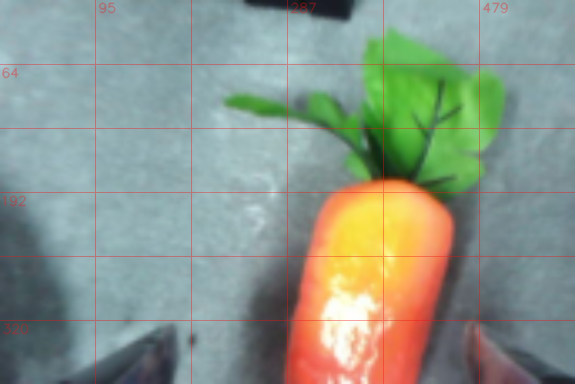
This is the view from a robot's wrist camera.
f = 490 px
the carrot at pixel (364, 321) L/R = right
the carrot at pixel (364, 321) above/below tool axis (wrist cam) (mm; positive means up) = +9
